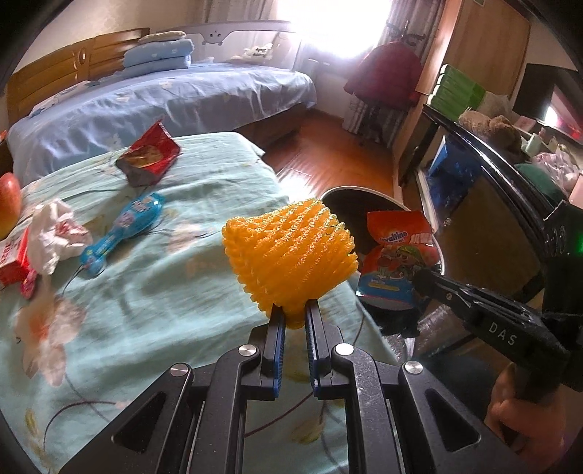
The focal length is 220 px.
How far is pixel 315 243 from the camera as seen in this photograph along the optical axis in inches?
4.68

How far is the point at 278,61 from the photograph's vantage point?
4.273 feet

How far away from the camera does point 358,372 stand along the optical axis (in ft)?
0.212

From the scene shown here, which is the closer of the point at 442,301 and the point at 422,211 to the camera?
the point at 442,301

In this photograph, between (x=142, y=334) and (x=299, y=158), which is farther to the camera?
(x=299, y=158)

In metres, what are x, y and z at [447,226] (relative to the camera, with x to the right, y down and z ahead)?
(0.411, -0.065, 0.505)

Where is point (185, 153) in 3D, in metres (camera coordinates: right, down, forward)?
(-0.154, -0.135, 0.267)

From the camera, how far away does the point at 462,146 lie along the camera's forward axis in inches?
22.96

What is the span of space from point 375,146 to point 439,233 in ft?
5.728

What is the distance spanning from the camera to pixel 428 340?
0.467 meters

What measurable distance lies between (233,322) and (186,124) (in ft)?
2.067

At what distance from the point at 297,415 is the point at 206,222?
17.6cm

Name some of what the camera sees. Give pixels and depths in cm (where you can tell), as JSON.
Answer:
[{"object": "orange foam fruit net", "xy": [289, 253]}, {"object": "apple", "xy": [7, 204]}, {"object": "bin", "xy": [372, 197], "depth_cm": 35.0}, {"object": "blue packet", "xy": [121, 228], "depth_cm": 15.5}, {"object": "red snack bag", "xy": [149, 155], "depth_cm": 20.3}, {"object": "red carton", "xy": [11, 258]}]

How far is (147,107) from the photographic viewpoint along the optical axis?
383 mm

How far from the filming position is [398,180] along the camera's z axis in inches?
46.08

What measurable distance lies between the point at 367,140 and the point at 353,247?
226.5cm

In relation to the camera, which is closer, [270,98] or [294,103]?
[270,98]

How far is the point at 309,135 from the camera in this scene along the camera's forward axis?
1.670 metres
